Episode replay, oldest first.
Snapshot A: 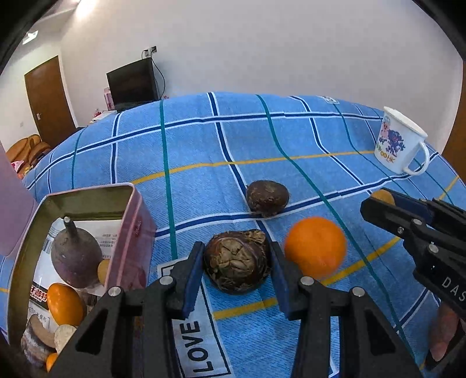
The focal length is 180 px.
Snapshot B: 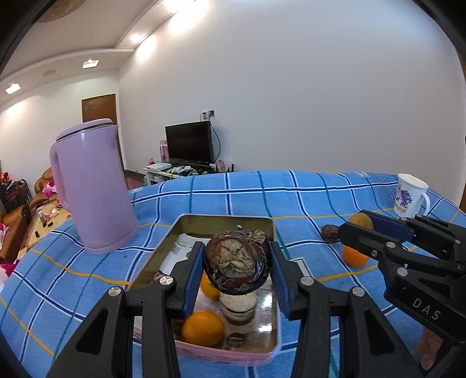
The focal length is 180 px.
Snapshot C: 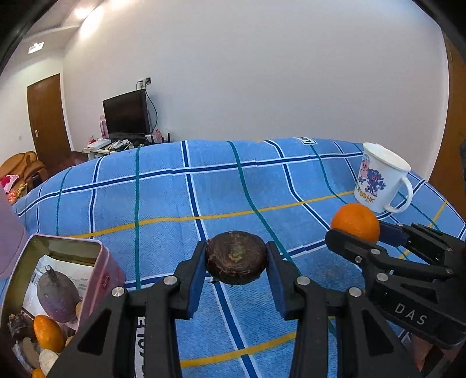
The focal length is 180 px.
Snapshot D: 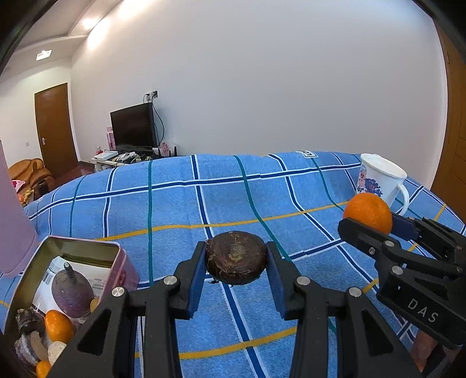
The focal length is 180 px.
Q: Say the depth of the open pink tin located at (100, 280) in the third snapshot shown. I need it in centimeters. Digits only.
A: 10.4
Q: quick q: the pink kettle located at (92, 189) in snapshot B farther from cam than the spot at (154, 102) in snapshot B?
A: No.
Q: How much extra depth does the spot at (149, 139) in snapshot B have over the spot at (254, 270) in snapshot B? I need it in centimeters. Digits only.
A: 257.6
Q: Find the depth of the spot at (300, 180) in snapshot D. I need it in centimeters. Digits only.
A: 30.4
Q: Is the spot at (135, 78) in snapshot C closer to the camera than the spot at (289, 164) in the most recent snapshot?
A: No.
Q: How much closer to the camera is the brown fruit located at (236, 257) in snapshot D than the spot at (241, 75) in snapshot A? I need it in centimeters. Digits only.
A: 94.6
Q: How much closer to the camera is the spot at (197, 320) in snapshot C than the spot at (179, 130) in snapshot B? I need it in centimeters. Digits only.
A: 178.8
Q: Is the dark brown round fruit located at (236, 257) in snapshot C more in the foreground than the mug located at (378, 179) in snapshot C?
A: Yes.
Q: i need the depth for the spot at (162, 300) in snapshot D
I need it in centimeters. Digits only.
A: 6.2
